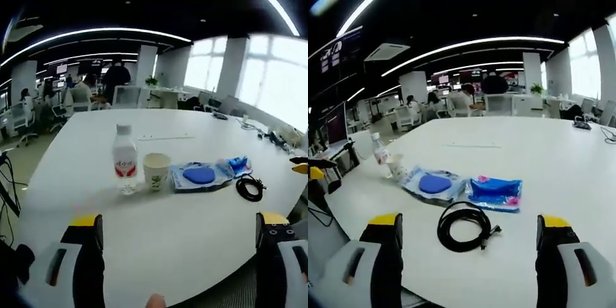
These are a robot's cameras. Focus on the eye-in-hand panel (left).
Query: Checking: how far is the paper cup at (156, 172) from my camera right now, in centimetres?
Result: 31.3
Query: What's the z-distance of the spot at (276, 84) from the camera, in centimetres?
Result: 141.6
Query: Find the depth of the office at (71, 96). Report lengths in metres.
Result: 2.051
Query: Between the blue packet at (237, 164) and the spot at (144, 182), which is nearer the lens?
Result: spot at (144, 182)
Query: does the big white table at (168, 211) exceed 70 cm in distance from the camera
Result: No.
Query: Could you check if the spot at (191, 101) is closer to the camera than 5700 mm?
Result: Yes.
